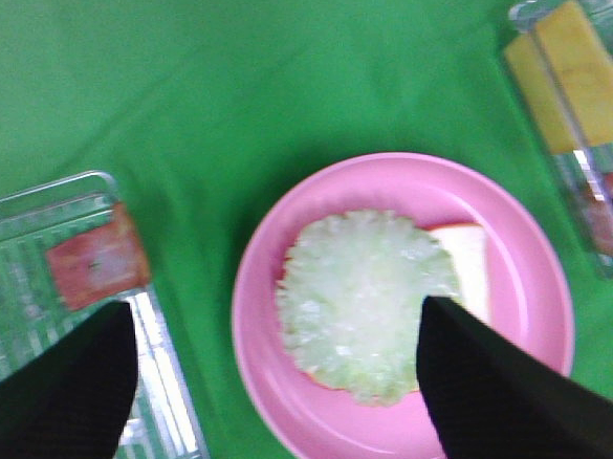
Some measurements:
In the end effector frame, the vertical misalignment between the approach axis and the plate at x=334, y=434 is 17 cm down.
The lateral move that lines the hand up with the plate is 4 cm right.
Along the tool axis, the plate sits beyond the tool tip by 14 cm.
